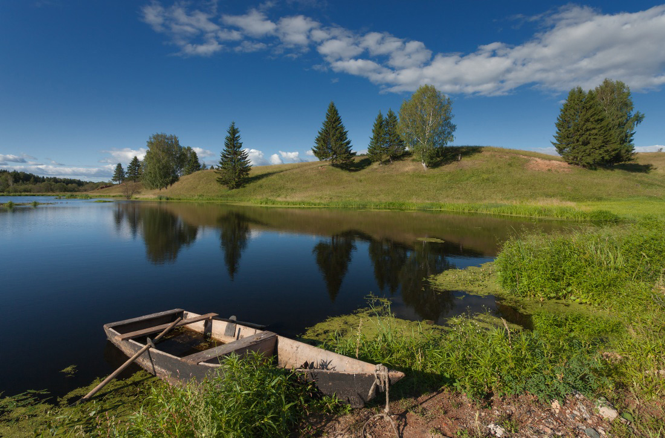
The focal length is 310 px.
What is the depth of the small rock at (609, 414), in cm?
457.8
